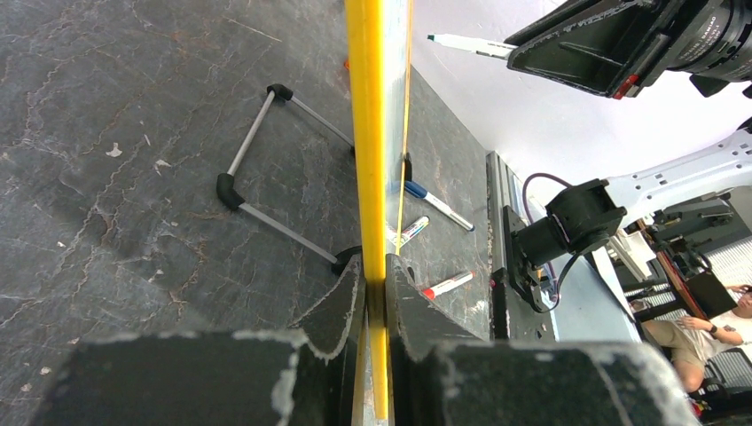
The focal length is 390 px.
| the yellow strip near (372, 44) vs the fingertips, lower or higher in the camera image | higher |
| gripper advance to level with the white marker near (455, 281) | 4.8 inches |
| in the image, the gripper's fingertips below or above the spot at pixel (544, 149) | below |
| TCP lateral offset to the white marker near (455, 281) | right 3.1 inches |
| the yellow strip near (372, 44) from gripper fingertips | 3.7 inches |
